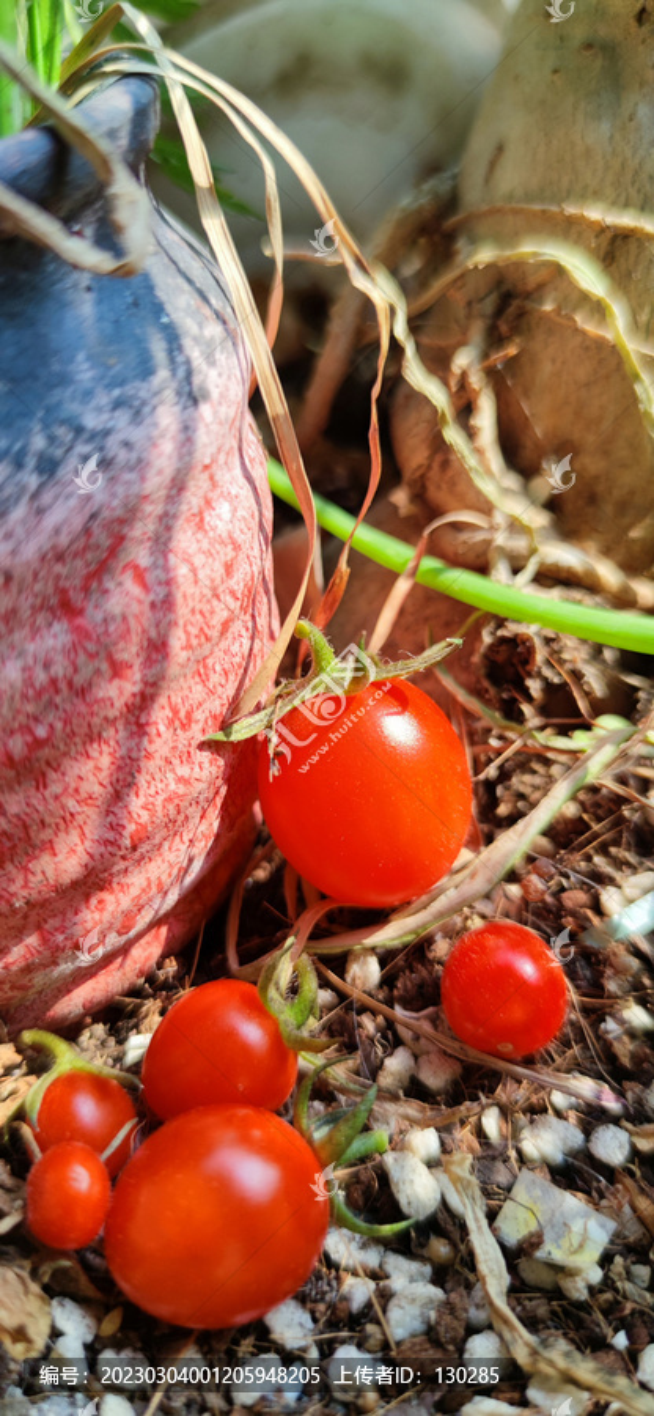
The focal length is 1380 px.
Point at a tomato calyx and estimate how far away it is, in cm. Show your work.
Pixel: (326, 683)
Opposite edges: (203, 740), (461, 639)
Apparent span = √((461 − 203)² + (740 − 639)²) = 277 px
Actual span ≈ 3.4 cm
Distance = focal length × actual span / apparent span = 1380 × 3.4 / 277 = 16.9 cm
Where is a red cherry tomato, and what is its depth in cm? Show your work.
Pixel: (216, 1216)
Opposite edges: (137, 1303), (296, 1132)
Apparent span = √((296 − 137)² + (1303 − 1132)²) = 233 px
Actual span ≈ 2.4 cm
Distance = focal length × actual span / apparent span = 1380 × 2.4 / 233 = 14.2 cm
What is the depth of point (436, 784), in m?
0.174
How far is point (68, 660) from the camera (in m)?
0.148
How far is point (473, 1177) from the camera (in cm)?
15.6
